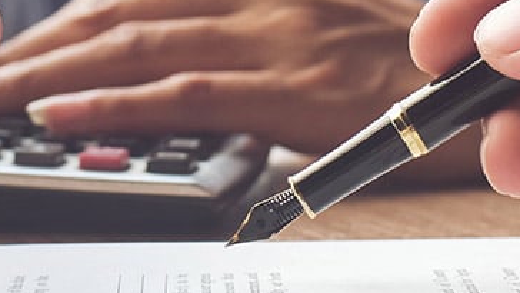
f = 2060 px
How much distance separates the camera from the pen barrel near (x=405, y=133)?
The pen barrel near (x=405, y=133) is at a depth of 42.8 centimeters.
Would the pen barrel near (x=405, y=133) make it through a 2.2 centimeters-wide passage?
yes
